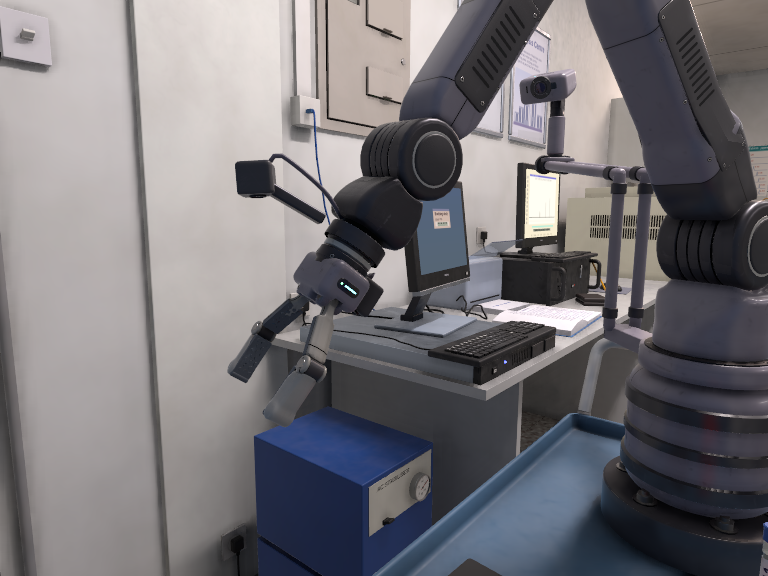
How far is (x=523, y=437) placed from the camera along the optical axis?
2.635 meters

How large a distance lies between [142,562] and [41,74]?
47.75 inches

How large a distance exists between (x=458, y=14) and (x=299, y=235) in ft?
4.290

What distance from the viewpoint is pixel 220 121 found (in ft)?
4.527

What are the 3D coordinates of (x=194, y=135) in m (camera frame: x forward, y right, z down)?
(1.326, -0.493, -0.396)

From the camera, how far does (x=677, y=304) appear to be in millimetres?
577

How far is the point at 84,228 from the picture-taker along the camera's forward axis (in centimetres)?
116.6

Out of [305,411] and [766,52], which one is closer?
[305,411]

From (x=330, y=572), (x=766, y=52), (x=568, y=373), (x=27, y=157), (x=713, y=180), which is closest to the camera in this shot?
(x=713, y=180)

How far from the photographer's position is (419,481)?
121.8 cm

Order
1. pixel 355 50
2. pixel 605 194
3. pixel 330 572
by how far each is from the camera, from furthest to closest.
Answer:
1. pixel 605 194
2. pixel 355 50
3. pixel 330 572

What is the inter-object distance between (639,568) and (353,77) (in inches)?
64.05

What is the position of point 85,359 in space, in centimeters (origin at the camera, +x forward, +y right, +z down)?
(119.5, -69.9, 16.8)

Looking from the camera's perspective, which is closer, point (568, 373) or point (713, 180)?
point (713, 180)

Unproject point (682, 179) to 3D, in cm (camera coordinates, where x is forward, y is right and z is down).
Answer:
(51.9, 30.3, -11.0)

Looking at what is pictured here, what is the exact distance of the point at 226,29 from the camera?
1.367m

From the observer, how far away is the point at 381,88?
1.852 m

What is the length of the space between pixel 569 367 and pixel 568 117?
164.5 centimetres

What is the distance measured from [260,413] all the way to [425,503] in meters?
0.591

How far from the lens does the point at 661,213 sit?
2.854 meters

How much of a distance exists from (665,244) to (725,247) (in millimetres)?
66

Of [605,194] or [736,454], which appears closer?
[736,454]

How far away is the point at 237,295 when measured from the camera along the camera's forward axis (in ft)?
4.839
